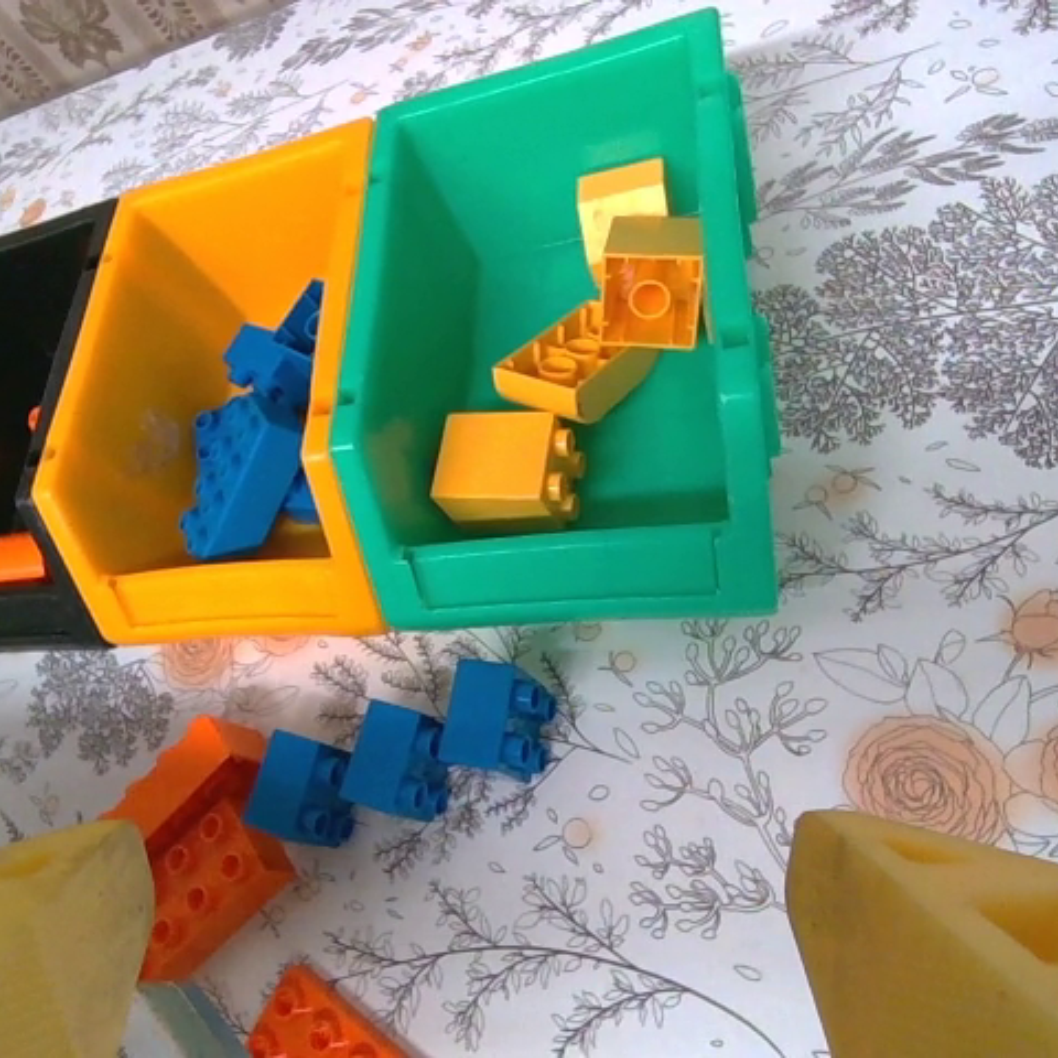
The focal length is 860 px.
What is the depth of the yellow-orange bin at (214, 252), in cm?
33.7
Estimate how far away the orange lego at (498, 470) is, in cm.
29.1
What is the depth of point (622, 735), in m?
0.268
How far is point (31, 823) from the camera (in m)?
0.349
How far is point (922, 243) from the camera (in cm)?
29.0
